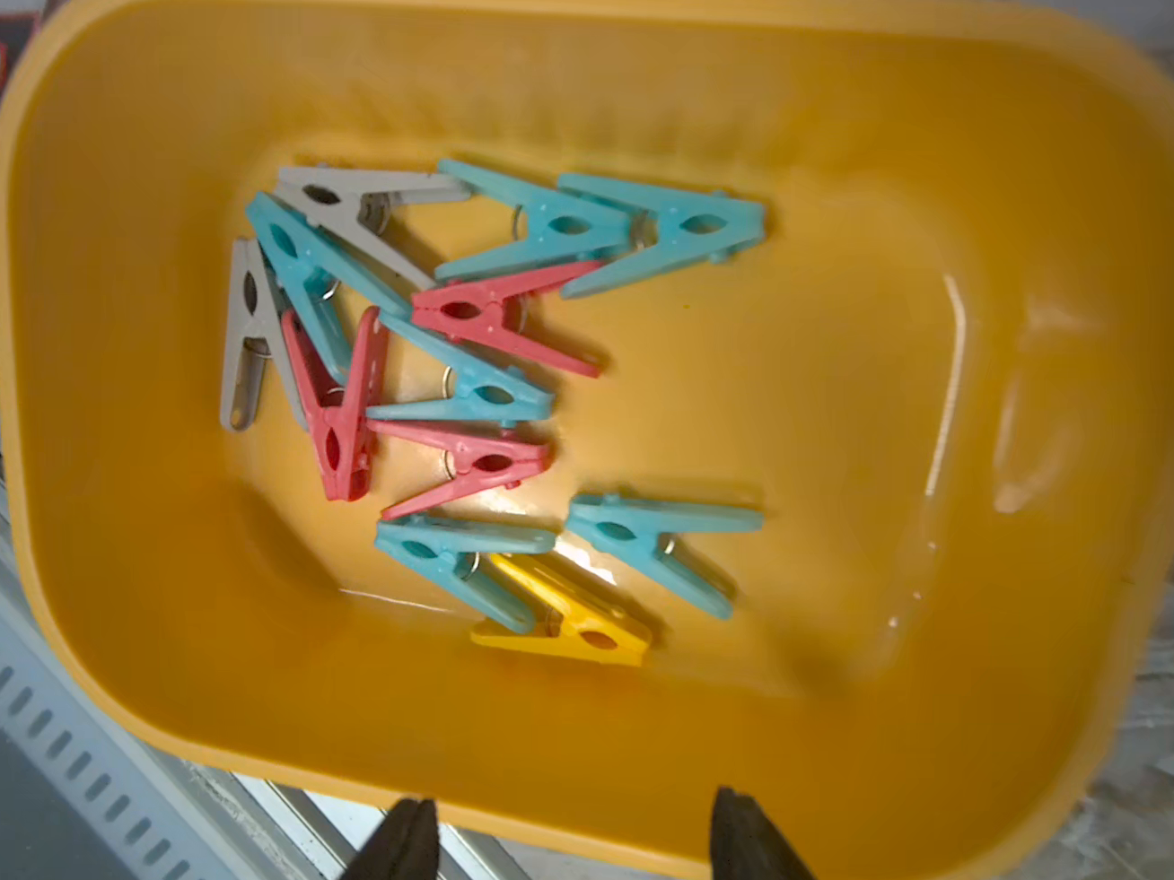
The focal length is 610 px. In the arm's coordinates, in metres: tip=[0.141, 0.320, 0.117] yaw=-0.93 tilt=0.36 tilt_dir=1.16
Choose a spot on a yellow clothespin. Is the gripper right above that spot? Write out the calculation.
Yellow clothespin: at (592, 628)
Spot straight below the gripper: (636, 610)
Gap right in the picture ≈ -0.013 m
Gap up in the picture ≈ -0.004 m
Picture right, in the arm's axes = (cos(yaw), sin(yaw)) = (cos(-0.93), sin(-0.93)) = (0.598, -0.802)
Picture up, in the arm's axes = (-sin(yaw), cos(yaw)) = (0.802, 0.598)
Move = gap right × picture right + gap up × picture up = -0.013 × (0.598, -0.802) + (-0.004) × (0.802, 0.598) = (-0.011, 0.008) m
New position = tip + move = (0.141, 0.320) + (-0.011, 0.008) = (0.130, 0.328) m
Length of the move = √((-0.011)² + 0.008²) = 0.014 m
Lined up (within 0.02 m)? 0.014 < 0.02, so yes
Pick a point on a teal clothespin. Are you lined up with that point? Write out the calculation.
Teal clothespin: at (437, 545)
Spot straight below the gripper: (636, 610)
Gap right in the picture ≈ -0.061 m
Gap up in the picture ≈ 0.019 m
Picture right, in the arm's axes = (cos(yaw), sin(yaw)) = (cos(-0.93), sin(-0.93)) = (0.598, -0.802)
Picture up, in the arm's axes = (-sin(yaw), cos(yaw)) = (0.802, 0.598)
Move = gap right × picture right + gap up × picture up = -0.061 × (0.598, -0.802) + 0.019 × (0.802, 0.598) = (-0.021, 0.060) m
New position = tip + move = (0.141, 0.320) + (-0.021, 0.060) = (0.120, 0.380) m
Length of the move = √((-0.021)² + 0.060²) = 0.064 m
Lined up (within 0.02 m)? 0.064 ≥ 0.02, so no
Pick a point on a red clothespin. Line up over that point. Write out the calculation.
Red clothespin: at (467, 310)
Spot straight below the gripper: (636, 610)
Gap right in the picture ≈ -0.051 m
Gap up in the picture ≈ 0.084 m
Picture right, in the arm's axes = (cos(yaw), sin(yaw)) = (cos(-0.93), sin(-0.93)) = (0.598, -0.802)
Picture up, in the arm's axes = (-sin(yaw), cos(yaw)) = (0.802, 0.598)
Move = gap right × picture right + gap up × picture up = -0.051 × (0.598, -0.802) + 0.084 × (0.802, 0.598) = (0.037, 0.091) m
New position = tip + move = (0.141, 0.320) + (0.037, 0.091) = (0.178, 0.411) m
Length of the move = √(0.037² + 0.091²) = 0.098 m
Already lined up (within 0.02 m)? 0.098 ≥ 0.02, so no
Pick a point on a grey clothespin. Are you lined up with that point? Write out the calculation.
Grey clothespin: at (335, 198)
Spot straight below the gripper: (636, 610)
Gap right in the picture ≈ -0.090 m
Gap up in the picture ≈ 0.114 m
Picture right, in the arm's axes = (cos(yaw), sin(yaw)) = (cos(-0.93), sin(-0.93)) = (0.598, -0.802)
Picture up, in the arm's axes = (-sin(yaw), cos(yaw)) = (0.802, 0.598)
Move = gap right × picture right + gap up × picture up = -0.090 × (0.598, -0.802) + 0.114 × (0.802, 0.598) = (0.038, 0.140) m
New position = tip + move = (0.141, 0.320) + (0.038, 0.140) = (0.179, 0.460) m
Length of the move = √(0.038² + 0.140²) = 0.145 m
Lined up (within 0.02 m)? 0.145 ≥ 0.02, so no
